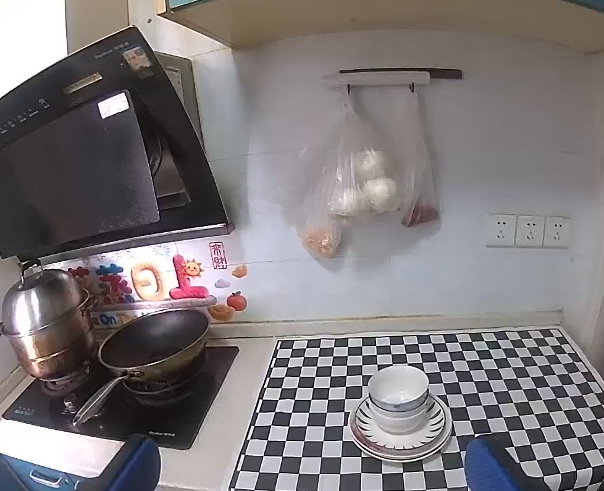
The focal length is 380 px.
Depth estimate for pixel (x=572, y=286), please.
978 mm
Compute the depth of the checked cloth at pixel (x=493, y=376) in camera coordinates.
857 mm
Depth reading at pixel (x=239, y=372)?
1050 mm
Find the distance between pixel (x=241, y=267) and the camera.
1162 mm
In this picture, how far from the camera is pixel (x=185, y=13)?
514 mm
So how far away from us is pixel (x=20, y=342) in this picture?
923 mm
